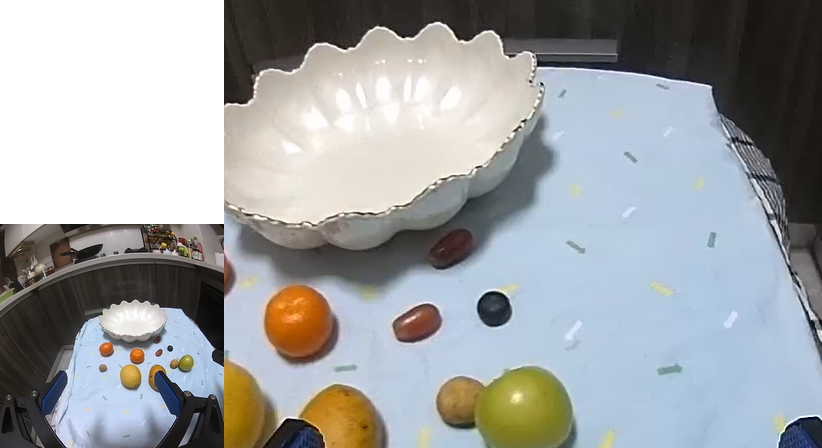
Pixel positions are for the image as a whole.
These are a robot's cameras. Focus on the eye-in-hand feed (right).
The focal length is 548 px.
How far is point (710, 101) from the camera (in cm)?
48.2
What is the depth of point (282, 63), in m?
0.748
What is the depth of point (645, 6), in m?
0.680
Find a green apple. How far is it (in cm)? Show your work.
Location: (524, 413)
Endpoints: (482, 438), (568, 393)
Apparent size = √((568 − 482)² + (438 − 393)²) = 97 px
Actual size ≈ 4.7 cm
Depth = focal length × actual size / apparent size = 548 × 4.7 / 97 = 26.6 cm
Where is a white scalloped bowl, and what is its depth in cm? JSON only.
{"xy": [374, 145], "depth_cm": 46.5}
